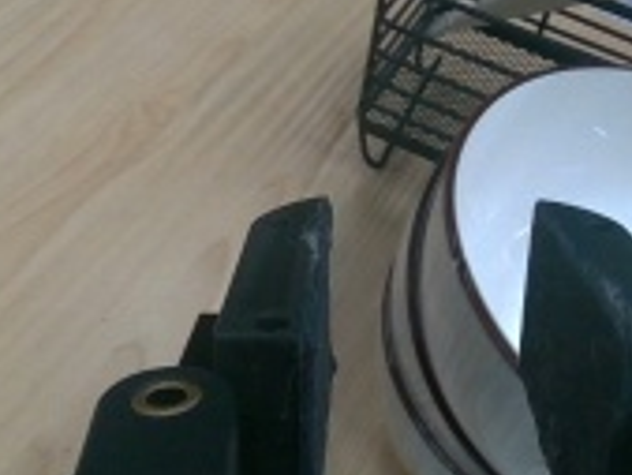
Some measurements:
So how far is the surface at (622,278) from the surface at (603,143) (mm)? approx 135 mm
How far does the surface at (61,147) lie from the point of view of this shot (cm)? Around 31.6 cm.
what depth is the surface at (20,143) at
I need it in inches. The camera is 12.4 in from the surface at (20,143).
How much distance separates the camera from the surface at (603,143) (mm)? I'd estimate 208 mm.
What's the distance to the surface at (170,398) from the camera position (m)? It's roughly 0.075 m from the lens.
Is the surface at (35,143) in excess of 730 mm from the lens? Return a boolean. False
